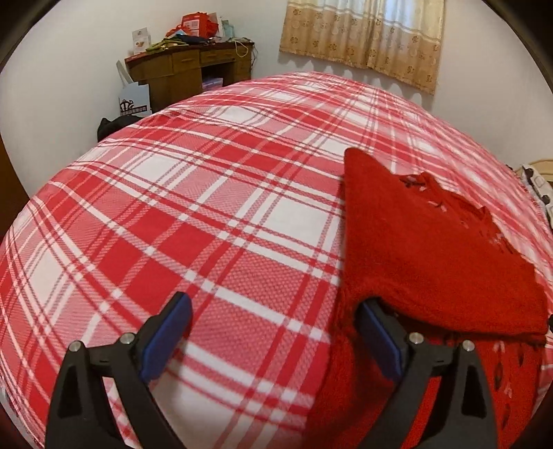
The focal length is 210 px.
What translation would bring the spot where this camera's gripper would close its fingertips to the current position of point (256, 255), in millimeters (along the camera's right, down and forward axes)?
(-9, -22, 11)

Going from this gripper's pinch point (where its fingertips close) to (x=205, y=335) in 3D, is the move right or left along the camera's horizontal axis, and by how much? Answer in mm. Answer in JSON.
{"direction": "left", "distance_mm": 35}

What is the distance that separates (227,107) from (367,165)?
0.24 metres

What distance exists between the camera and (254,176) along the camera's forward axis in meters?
0.20

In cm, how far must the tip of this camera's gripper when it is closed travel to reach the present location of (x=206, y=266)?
4.3

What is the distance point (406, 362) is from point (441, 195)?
244 mm

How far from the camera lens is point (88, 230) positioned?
0.14 metres

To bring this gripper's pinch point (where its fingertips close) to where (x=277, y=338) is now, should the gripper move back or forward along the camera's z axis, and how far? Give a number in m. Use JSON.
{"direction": "back", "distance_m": 0.024}

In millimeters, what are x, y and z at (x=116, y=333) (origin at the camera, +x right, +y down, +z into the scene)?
(-93, 59, 94)

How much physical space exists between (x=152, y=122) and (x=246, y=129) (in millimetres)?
164

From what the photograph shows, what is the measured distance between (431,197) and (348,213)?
152 millimetres

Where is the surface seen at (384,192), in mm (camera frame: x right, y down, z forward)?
(96, -36, 156)

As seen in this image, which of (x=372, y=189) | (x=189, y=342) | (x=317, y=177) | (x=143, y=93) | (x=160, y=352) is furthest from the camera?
(x=143, y=93)

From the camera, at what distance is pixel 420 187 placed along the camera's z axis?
0.689 feet

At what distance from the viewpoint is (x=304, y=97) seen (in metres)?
0.39

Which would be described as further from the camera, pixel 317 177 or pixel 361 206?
pixel 317 177

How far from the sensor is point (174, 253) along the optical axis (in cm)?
13.6

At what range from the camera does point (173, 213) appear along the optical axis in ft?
0.52

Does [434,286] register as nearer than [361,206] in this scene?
Yes

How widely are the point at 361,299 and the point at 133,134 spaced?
13.81 inches

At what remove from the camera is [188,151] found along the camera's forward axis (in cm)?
21.8

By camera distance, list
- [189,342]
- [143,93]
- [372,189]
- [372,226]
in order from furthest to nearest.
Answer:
[143,93] > [372,189] > [372,226] > [189,342]

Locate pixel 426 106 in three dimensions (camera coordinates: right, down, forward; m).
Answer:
(1.421, -1.176, 1.250)

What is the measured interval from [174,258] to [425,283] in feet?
0.55

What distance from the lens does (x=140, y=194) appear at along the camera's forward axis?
0.17 metres

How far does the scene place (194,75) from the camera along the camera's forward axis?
1163mm

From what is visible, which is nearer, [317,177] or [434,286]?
[434,286]
